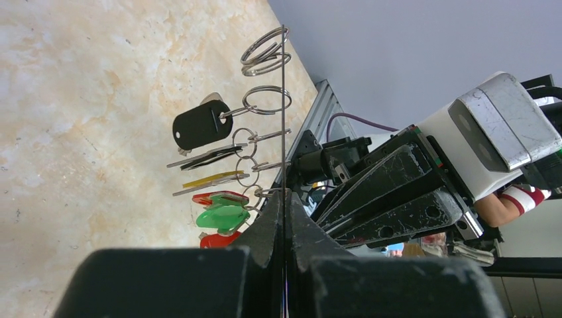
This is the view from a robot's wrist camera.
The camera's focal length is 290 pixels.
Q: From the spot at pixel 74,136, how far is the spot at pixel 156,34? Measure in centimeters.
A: approximately 18.1 cm
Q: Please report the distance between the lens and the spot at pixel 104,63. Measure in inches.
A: approximately 12.6 in
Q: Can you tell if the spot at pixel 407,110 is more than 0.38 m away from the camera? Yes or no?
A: yes
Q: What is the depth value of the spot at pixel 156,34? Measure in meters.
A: approximately 0.383 m
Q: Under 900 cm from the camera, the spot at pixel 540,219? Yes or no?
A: yes
